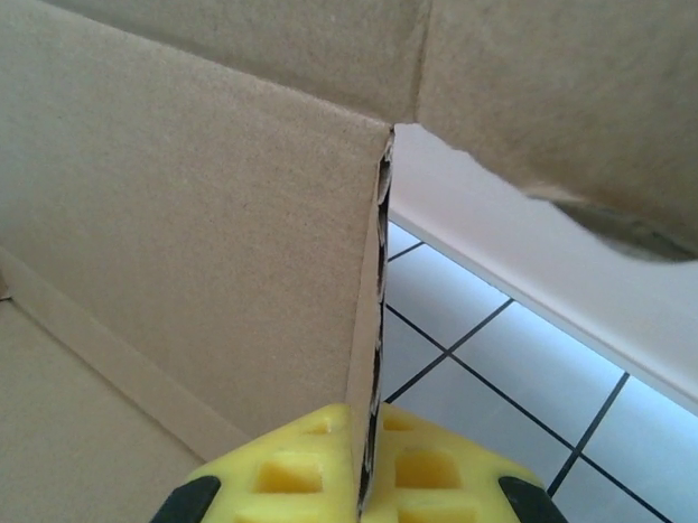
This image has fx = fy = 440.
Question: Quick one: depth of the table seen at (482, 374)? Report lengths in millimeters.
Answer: About 308 mm.

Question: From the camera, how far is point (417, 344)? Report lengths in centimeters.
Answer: About 32.3 cm.

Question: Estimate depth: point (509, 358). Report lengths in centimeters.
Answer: About 32.4 cm.

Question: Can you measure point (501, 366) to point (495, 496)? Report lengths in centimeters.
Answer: About 27.8 cm.

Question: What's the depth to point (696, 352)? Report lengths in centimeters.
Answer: About 32.6 cm.

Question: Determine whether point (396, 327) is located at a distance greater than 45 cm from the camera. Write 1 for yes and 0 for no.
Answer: 0

